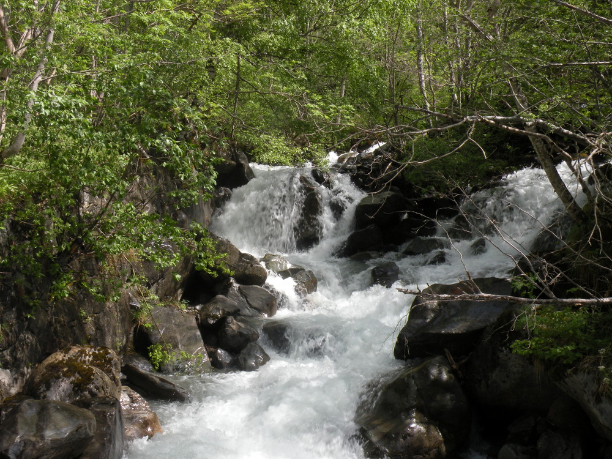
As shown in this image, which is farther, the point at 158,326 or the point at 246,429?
the point at 158,326

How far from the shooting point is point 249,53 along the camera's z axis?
9094mm

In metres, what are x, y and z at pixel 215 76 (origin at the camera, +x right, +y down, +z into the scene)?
(-1.73, -2.93, 9.25)

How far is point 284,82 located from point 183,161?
14.5 feet

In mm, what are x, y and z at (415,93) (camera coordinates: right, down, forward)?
(3584, -4468, 15898)

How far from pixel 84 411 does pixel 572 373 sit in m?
5.24

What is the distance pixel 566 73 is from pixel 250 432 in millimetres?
6587

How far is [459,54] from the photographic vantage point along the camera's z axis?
6.86 metres

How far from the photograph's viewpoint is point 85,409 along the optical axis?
5.20 m

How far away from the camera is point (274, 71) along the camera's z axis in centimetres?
904

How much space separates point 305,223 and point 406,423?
30.9 ft

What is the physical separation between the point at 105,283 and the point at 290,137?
5937 millimetres

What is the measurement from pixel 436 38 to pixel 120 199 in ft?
17.4

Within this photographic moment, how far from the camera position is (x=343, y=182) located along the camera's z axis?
1627cm

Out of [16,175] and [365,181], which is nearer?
[16,175]

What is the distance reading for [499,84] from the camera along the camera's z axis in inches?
302

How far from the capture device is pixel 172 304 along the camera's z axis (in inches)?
373

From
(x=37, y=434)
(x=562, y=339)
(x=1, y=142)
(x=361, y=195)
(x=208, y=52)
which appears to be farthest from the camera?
(x=361, y=195)

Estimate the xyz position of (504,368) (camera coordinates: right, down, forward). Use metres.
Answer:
(2.55, 1.78, 6.21)

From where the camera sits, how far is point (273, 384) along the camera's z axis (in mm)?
7547

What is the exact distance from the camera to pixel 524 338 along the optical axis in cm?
598

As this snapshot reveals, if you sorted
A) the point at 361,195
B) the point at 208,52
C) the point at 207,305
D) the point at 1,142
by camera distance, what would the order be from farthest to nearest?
the point at 361,195
the point at 207,305
the point at 208,52
the point at 1,142

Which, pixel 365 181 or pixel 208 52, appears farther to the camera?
pixel 365 181
